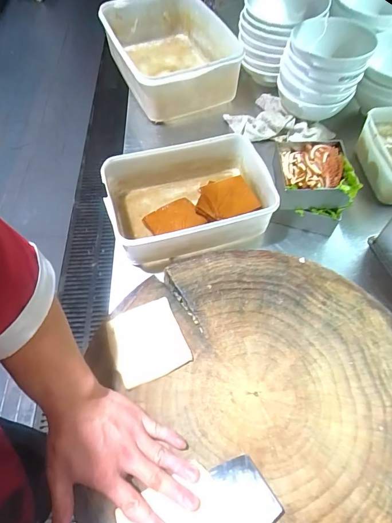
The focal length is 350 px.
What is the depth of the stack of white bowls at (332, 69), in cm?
77.1
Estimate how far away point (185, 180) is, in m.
0.617
